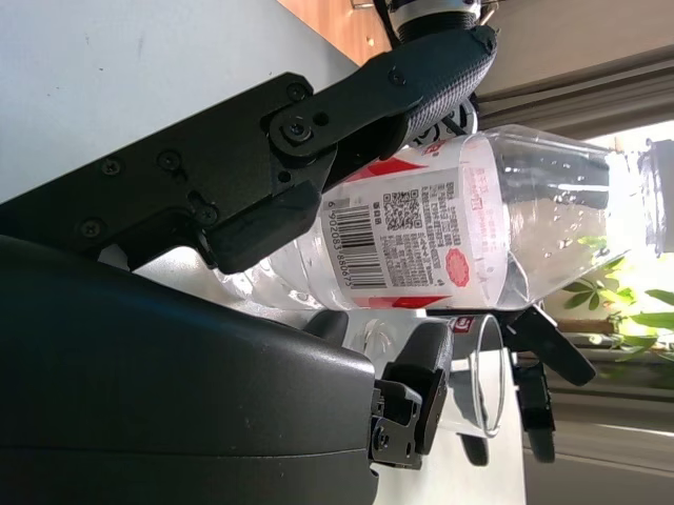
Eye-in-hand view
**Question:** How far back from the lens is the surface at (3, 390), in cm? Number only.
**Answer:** 4.5

